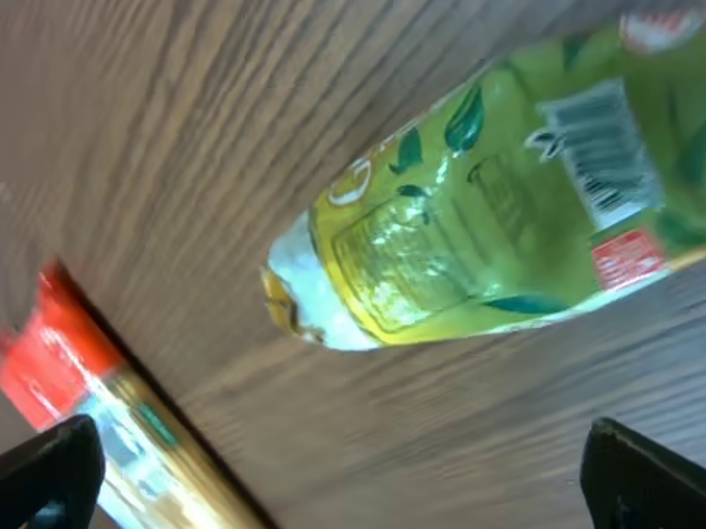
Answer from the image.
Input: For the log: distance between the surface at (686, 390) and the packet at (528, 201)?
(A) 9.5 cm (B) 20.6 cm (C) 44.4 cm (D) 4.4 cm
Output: A
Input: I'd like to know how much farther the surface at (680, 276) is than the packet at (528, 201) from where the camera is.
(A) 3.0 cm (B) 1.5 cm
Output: A
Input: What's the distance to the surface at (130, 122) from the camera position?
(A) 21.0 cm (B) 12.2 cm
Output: A
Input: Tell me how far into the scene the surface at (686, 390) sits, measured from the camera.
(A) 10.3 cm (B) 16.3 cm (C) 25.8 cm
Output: B
